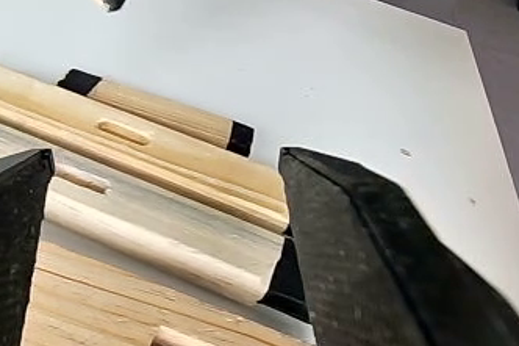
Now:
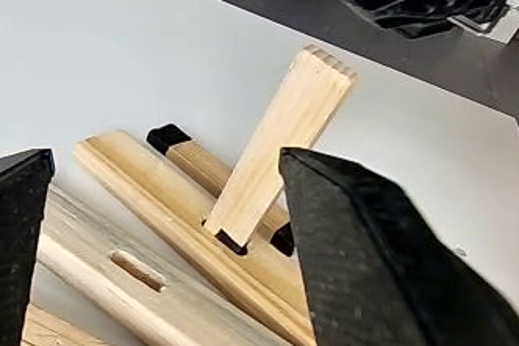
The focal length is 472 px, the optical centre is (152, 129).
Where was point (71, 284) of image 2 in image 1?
hidden
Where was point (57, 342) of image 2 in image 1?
out of view
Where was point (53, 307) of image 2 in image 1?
out of view
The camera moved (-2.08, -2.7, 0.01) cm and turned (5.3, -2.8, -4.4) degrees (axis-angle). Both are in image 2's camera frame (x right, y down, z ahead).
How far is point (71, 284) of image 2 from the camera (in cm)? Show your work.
Match in image 1: hidden, so can't triangulate
Depth by eye ≈ 22.9 cm
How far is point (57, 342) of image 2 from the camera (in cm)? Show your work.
Match in image 1: out of view, so can't triangulate
Depth by eye ≈ 19.1 cm
